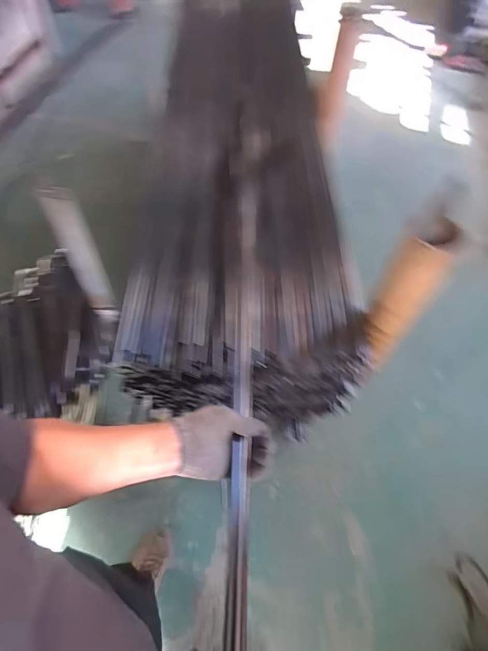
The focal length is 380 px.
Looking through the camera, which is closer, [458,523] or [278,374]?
[278,374]

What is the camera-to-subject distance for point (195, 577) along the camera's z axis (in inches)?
47.55

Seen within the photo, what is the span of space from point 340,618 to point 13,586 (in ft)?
3.956

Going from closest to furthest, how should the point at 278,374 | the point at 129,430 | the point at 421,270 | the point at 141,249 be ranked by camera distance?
the point at 129,430 → the point at 421,270 → the point at 278,374 → the point at 141,249

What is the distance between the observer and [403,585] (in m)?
1.179

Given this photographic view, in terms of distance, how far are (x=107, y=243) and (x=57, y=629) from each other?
191.7 centimetres

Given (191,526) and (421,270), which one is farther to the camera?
(191,526)

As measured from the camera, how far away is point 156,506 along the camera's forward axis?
135.0 cm

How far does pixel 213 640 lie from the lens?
110.6 centimetres

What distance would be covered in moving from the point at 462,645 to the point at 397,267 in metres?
1.176

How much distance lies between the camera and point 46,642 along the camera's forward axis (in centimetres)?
25.5

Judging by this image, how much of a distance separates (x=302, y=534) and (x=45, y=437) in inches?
44.05

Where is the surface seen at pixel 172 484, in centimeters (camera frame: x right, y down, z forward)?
(-26.3, 58.3, 138.4)

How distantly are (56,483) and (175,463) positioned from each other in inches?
5.71

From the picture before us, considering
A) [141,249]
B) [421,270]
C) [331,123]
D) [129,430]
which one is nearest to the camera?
[129,430]

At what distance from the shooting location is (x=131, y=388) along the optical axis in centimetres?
83.9

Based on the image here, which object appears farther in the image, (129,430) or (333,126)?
(333,126)

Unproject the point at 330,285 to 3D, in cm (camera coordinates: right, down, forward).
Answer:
(23.2, -10.8, 101.6)

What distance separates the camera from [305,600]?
1.172 m

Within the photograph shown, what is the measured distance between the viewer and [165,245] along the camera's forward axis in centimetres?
205.4

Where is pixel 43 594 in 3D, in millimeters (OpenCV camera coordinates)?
(-149, 200, 281)

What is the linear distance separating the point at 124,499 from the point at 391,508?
0.962m

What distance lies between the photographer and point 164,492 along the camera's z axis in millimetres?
1375
